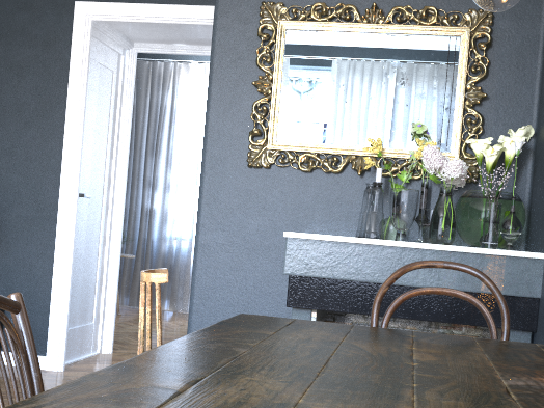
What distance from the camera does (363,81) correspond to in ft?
13.9

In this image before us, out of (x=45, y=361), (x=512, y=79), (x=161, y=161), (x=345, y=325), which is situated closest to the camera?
(x=345, y=325)

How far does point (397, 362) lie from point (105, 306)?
4.92 meters

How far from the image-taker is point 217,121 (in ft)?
14.3

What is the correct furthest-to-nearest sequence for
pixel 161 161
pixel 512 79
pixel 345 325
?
pixel 161 161, pixel 512 79, pixel 345 325

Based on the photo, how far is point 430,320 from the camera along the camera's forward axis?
11.8ft

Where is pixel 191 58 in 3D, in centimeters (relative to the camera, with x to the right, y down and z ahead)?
(-92, -165, 1050)

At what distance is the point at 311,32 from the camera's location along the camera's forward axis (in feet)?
14.1

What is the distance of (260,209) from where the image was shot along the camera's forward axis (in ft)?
14.1

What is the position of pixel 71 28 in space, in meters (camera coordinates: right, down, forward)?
(-1.24, -1.08, 5.69)

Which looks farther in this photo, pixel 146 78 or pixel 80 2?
pixel 146 78

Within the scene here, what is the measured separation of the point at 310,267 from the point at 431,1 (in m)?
1.41

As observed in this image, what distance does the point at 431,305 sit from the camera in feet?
11.8

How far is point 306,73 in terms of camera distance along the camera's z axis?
429cm

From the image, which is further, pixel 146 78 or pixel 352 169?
pixel 146 78

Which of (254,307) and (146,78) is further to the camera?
(146,78)

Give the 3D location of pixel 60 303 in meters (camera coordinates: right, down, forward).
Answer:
(-1.30, 0.61, 5.58)

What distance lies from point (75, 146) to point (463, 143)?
253 centimetres

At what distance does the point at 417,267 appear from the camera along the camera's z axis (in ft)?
9.26

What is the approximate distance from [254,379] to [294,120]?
9.55 feet

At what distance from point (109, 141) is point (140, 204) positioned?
3.95 meters

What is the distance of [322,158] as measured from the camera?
14.0 feet

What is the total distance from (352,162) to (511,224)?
31.5 inches
